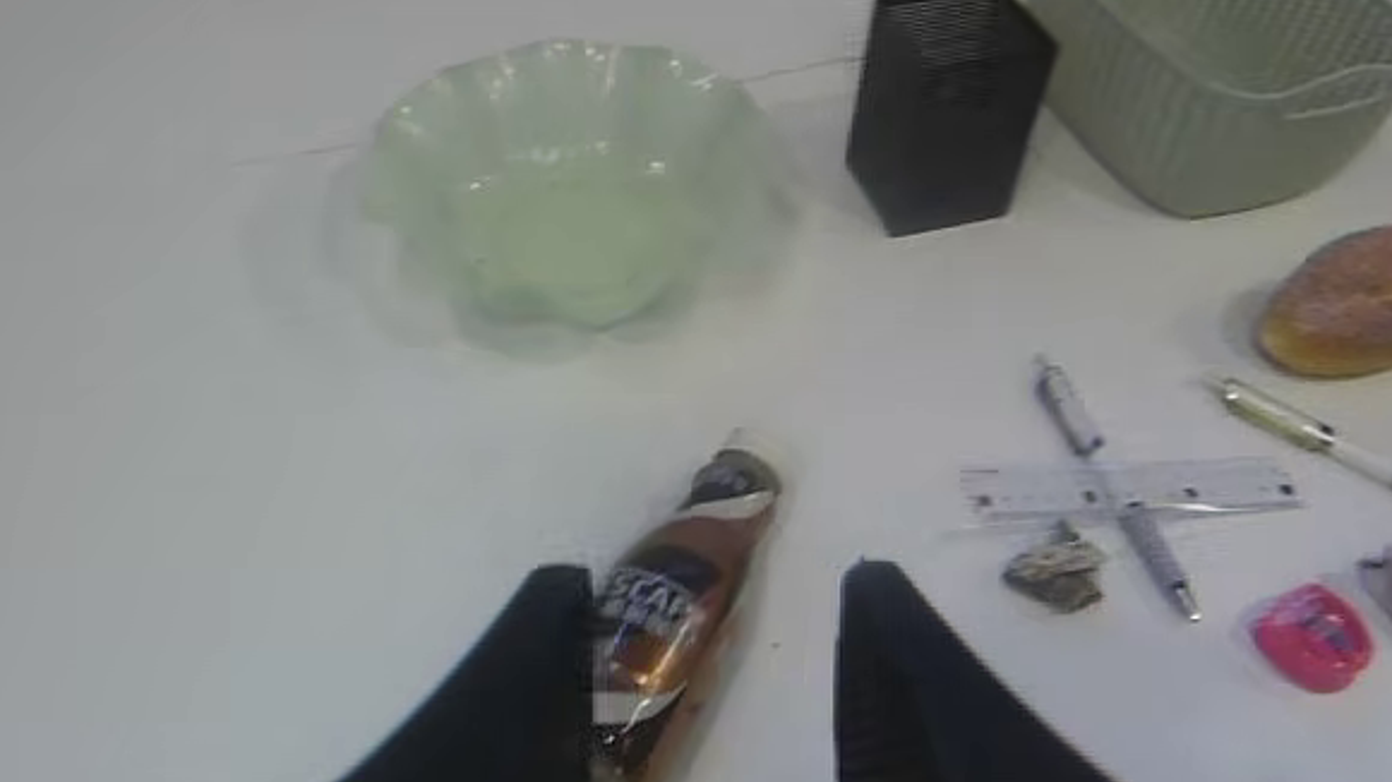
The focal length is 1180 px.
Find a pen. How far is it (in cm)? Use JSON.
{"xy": [1057, 394], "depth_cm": 56.4}
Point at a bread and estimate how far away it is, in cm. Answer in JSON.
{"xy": [1371, 303], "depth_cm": 55.6}
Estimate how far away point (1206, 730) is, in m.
0.46
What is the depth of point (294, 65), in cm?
74.7
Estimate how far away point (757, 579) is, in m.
0.50
